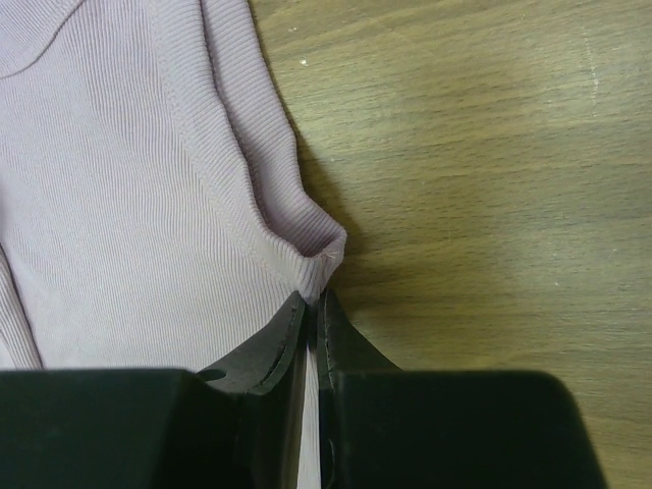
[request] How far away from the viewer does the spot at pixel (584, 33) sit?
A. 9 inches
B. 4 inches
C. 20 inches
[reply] B
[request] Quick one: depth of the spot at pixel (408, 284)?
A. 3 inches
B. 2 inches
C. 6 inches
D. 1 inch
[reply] C
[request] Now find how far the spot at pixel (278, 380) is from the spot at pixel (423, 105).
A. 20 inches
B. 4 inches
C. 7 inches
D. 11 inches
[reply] B
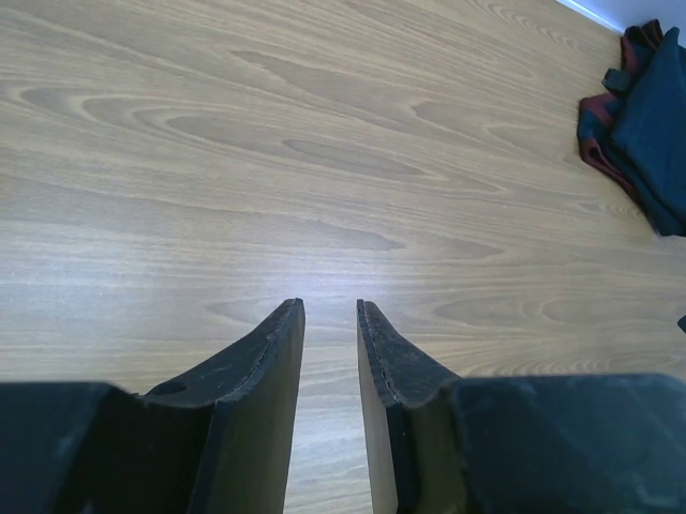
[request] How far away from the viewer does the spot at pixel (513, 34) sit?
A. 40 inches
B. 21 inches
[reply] B
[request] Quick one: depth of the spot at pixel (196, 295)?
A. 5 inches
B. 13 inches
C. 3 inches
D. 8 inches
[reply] B
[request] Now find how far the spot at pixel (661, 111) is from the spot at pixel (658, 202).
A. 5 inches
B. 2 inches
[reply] A
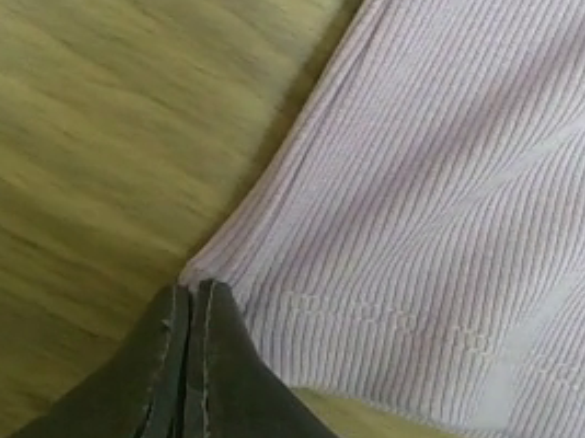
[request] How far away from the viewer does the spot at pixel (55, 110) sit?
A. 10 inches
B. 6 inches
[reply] B
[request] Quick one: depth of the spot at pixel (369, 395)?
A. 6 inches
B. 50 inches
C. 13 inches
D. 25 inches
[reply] A
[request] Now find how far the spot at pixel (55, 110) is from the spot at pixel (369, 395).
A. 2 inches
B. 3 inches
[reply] B
